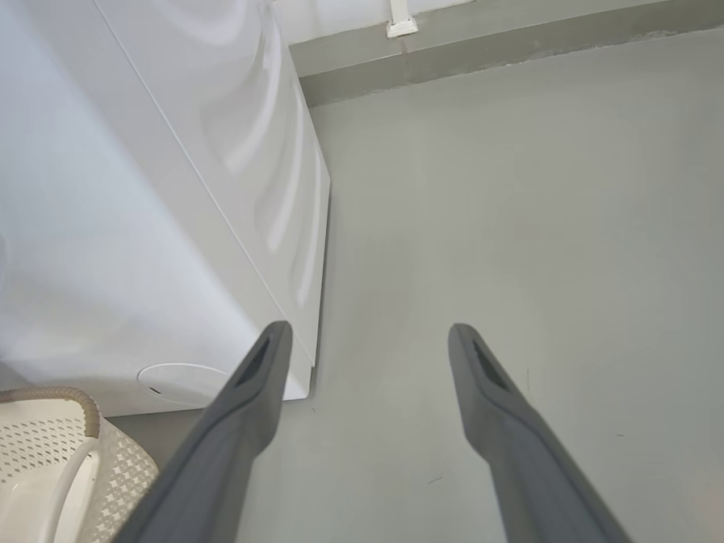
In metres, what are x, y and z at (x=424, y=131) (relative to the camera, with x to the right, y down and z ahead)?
(0.114, -0.250, 0.702)

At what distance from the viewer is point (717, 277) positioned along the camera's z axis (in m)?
0.40

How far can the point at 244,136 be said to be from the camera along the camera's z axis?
33.9 centimetres

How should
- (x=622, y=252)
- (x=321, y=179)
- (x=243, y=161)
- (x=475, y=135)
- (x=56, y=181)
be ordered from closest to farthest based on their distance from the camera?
(x=56, y=181) → (x=243, y=161) → (x=622, y=252) → (x=321, y=179) → (x=475, y=135)

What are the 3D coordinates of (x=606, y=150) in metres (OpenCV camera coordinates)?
(0.355, -0.175, 0.560)

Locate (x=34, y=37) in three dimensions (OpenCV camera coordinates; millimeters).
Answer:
(-135, -97, 153)

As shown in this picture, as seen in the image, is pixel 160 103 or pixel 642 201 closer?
pixel 160 103

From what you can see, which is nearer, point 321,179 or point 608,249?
point 608,249

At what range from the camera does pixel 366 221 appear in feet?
1.94

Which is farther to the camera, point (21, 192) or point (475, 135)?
point (475, 135)

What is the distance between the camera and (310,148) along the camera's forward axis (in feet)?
1.78

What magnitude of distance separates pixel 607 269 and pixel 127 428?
0.60m

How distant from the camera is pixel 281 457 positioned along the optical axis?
0.41 metres

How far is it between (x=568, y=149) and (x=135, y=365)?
2.049ft

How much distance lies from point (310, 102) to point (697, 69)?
70.4 centimetres

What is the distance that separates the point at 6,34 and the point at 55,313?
0.709ft

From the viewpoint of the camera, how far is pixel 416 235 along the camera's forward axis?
54.8 centimetres

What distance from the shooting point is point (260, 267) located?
337 millimetres

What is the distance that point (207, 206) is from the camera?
26.7 centimetres

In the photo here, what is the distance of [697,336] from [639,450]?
0.437 feet

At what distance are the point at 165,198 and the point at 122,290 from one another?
0.10 metres

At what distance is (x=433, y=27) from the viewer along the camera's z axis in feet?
2.71

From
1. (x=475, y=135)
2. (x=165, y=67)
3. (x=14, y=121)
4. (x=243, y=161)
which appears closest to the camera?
(x=14, y=121)
